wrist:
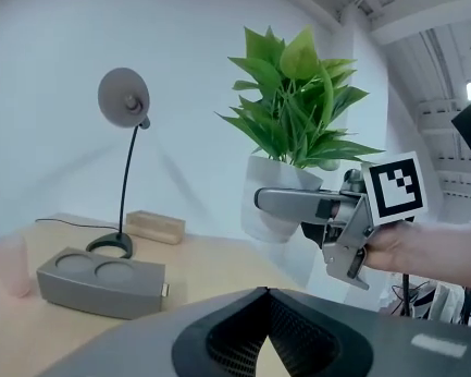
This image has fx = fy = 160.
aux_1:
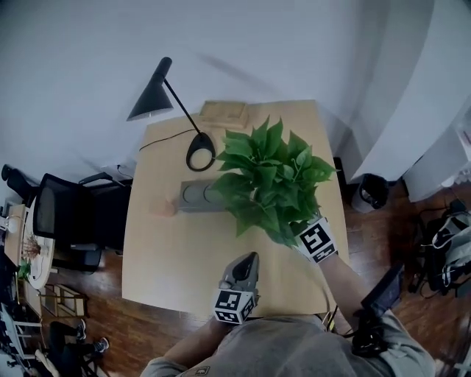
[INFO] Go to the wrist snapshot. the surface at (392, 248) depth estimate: 4.8 inches.
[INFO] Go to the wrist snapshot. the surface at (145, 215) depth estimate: 25.6 inches.
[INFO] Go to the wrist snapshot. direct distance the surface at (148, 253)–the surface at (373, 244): 22.9 inches.
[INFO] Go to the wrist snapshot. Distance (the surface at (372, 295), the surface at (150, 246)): 58.6 inches.
